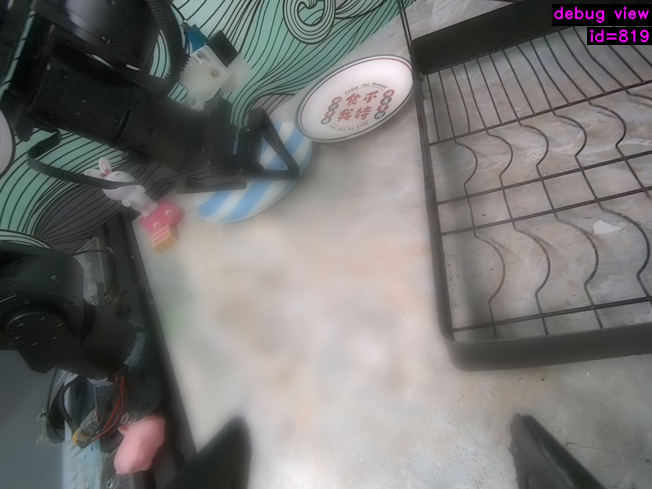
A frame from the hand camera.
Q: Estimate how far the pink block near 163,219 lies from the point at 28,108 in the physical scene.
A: Approx. 30.7 centimetres
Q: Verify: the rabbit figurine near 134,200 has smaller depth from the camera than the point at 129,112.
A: No
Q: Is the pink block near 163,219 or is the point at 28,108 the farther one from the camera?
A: The pink block near 163,219
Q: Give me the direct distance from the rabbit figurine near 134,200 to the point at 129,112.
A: Approx. 30.8 centimetres
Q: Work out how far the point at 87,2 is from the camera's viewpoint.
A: Approx. 24.6 centimetres
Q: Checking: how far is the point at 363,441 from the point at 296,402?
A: Approx. 7.1 centimetres
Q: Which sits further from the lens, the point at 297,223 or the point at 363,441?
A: The point at 297,223
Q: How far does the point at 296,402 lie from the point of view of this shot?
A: Approx. 30.6 centimetres
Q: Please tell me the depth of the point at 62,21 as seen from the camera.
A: Approx. 24.4 centimetres
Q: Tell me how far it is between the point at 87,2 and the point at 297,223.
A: Approx. 25.8 centimetres
